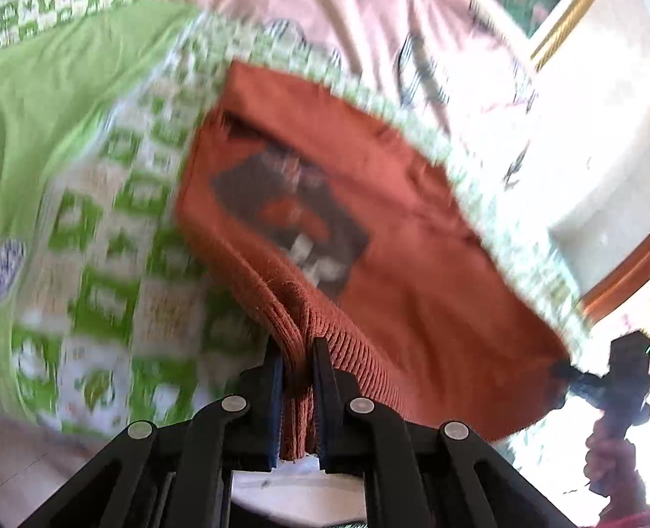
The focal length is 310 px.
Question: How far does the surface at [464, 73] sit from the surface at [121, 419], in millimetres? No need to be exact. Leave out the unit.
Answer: 984

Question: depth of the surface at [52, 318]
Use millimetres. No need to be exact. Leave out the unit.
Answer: 118

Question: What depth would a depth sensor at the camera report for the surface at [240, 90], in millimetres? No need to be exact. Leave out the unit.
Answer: 351

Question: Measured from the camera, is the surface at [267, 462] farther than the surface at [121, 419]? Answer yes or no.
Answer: No.

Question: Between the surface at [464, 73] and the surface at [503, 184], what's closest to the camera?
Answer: surface at [464, 73]

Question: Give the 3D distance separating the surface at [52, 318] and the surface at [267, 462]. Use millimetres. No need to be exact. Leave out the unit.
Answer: 147

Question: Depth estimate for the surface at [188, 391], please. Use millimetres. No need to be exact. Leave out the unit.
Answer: 151

